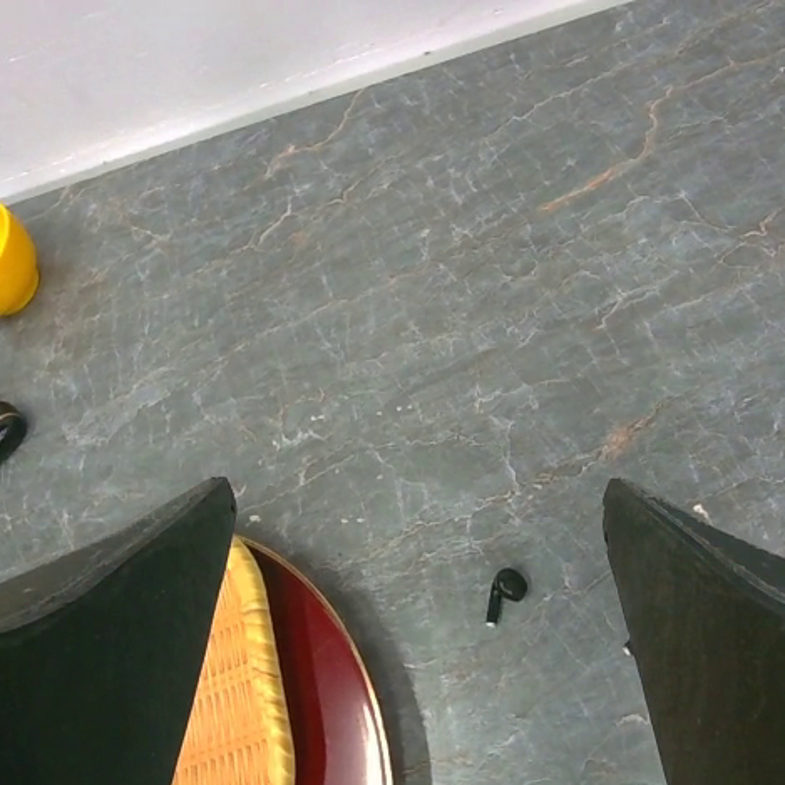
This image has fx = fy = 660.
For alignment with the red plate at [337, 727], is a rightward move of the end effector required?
no
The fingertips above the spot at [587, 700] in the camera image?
yes
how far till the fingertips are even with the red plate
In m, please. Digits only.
0.013
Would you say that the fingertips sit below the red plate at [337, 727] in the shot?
no
